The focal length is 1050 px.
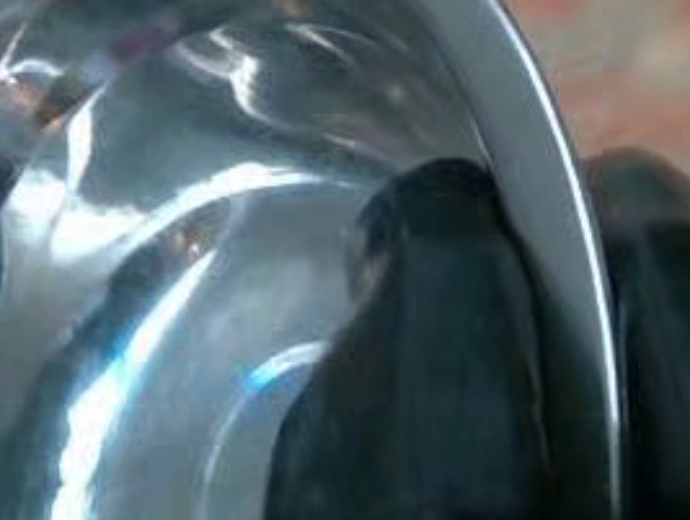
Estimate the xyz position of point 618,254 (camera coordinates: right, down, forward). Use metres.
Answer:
(0.019, 0.000, 0.071)

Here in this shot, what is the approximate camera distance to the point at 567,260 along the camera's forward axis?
0.069m

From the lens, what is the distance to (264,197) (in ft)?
0.496

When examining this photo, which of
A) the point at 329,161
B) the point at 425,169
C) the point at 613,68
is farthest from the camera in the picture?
the point at 613,68

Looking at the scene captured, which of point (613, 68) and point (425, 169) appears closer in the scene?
point (425, 169)

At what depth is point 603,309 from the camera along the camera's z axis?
6.7 cm

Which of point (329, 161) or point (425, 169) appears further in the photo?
point (329, 161)

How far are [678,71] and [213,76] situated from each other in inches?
3.47

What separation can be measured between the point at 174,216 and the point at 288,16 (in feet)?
0.143

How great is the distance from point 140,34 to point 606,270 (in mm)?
92

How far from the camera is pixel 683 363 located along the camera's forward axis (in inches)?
2.45

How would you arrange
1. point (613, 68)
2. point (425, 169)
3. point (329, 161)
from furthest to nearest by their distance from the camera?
point (613, 68) → point (329, 161) → point (425, 169)

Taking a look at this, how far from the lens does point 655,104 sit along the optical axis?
178 mm

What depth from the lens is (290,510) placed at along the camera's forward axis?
0.204ft

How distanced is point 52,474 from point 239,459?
3.5 centimetres

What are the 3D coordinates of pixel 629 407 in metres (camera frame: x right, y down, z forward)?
(0.018, 0.009, 0.065)

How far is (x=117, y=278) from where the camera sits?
0.163 m

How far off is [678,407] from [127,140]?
0.111 m

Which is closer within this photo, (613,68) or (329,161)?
(329,161)

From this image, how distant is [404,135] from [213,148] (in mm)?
35

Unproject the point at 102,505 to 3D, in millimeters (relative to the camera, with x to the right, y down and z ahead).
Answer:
(-37, 37, 161)

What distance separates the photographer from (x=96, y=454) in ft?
0.537

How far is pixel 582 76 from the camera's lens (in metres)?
0.189
